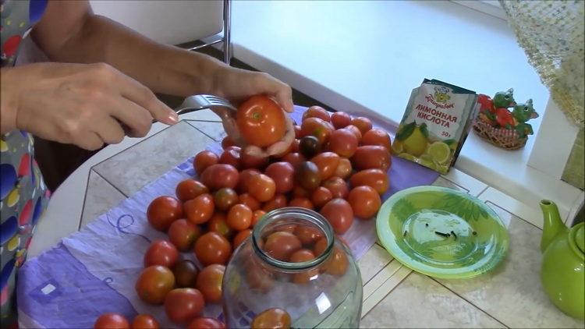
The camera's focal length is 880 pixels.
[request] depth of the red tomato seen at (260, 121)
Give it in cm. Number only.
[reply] 123.0
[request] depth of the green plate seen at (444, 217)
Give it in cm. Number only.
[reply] 123.6
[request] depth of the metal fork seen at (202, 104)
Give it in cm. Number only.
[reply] 116.2
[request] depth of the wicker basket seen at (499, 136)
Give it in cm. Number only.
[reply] 143.7
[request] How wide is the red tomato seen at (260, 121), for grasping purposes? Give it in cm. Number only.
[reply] 7.1
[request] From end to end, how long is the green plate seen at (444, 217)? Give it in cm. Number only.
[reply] 18.4
